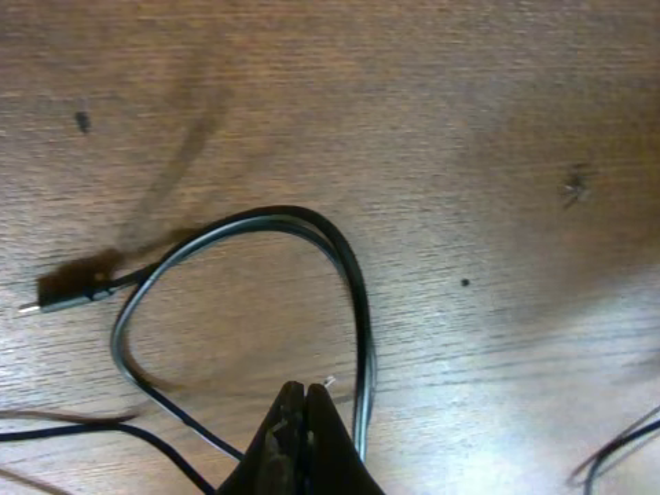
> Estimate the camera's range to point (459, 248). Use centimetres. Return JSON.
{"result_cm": 16.0}
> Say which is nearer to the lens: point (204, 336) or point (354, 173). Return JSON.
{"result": "point (354, 173)"}
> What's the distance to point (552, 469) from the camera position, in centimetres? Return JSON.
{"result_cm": 26.7}
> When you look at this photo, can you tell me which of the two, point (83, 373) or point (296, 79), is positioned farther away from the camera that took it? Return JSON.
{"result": "point (83, 373)"}
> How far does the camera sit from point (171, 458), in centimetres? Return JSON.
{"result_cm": 19.0}
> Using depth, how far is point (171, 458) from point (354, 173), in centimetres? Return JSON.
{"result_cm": 14.7}
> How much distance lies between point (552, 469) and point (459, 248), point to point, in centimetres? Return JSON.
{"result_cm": 19.0}
